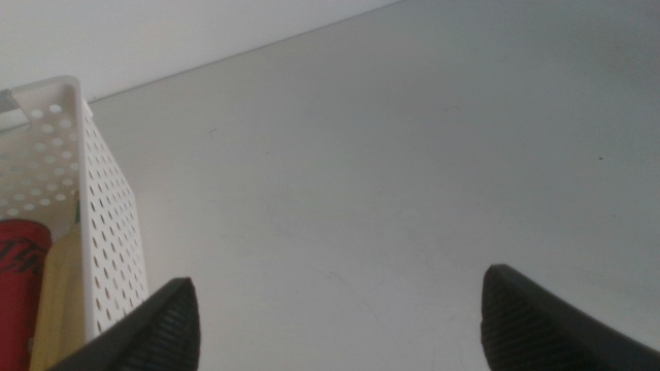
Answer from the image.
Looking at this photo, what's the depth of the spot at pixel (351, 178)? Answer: Approx. 48 cm
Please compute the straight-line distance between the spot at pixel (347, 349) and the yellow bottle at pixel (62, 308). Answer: Approx. 21 cm
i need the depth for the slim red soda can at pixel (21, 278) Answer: Approx. 37 cm
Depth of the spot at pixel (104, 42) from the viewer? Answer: Approx. 54 cm
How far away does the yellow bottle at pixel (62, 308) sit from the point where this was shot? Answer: Approx. 33 cm
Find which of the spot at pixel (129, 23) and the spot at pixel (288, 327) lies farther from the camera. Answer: The spot at pixel (129, 23)
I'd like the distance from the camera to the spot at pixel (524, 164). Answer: Approx. 47 cm
